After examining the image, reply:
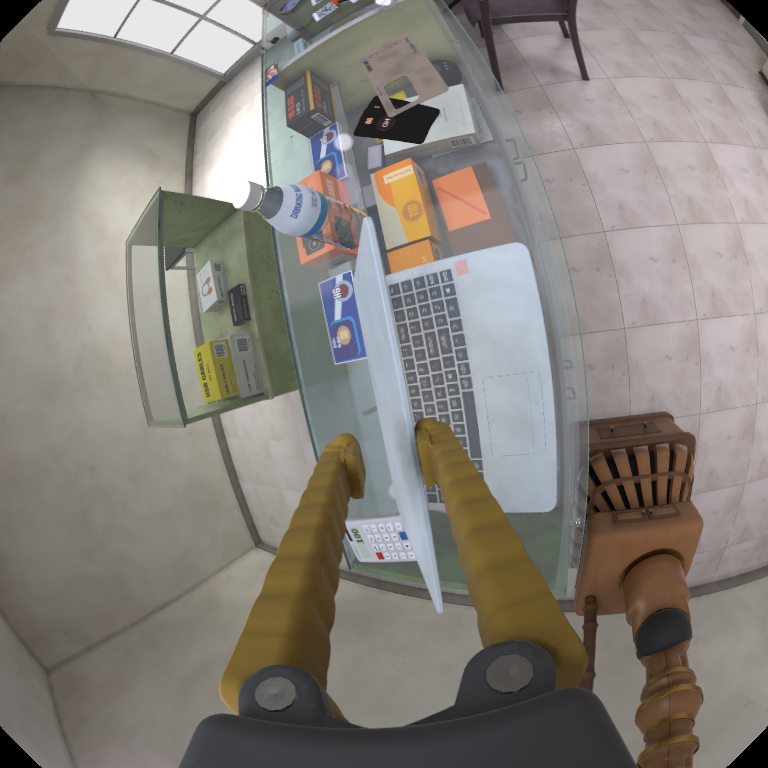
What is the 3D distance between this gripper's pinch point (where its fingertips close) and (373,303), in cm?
11.9

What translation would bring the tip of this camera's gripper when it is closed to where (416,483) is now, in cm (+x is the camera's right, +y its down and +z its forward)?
(1.9, 2.0, -1.2)

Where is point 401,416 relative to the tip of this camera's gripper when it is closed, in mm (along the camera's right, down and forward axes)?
(8, -29, -6)

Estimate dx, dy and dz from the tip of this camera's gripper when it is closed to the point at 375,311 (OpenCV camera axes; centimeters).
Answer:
(-1.1, -11.0, 1.6)

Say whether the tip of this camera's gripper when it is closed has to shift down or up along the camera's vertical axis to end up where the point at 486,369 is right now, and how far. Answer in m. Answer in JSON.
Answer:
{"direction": "up", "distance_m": 0.070}

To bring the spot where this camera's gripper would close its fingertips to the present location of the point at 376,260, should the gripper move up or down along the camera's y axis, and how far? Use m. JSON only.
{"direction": "up", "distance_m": 0.135}

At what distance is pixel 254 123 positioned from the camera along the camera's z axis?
68.25 inches

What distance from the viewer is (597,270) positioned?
3.356 ft

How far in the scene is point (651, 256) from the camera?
2.887 ft

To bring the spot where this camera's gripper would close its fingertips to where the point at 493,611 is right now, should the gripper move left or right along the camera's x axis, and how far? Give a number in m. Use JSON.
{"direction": "right", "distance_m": 0.022}

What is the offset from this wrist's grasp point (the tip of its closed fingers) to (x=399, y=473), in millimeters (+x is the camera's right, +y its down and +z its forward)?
(12, 43, 93)

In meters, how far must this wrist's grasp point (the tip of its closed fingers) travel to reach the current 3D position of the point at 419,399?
0.198

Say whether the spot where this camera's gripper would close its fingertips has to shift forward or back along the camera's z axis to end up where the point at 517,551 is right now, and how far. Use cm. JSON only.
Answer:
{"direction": "back", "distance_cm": 15.1}

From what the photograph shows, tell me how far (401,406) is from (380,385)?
116 mm

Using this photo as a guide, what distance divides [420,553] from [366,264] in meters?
0.276

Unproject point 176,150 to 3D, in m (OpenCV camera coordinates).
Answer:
(-2.122, -2.388, 2.017)

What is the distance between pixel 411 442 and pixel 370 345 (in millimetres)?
162

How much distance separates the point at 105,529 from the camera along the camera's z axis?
1430mm

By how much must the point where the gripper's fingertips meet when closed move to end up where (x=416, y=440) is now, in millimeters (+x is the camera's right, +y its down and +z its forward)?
(18, -13, -15)

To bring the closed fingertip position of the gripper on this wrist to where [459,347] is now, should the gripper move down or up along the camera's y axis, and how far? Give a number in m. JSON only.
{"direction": "up", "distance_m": 0.098}
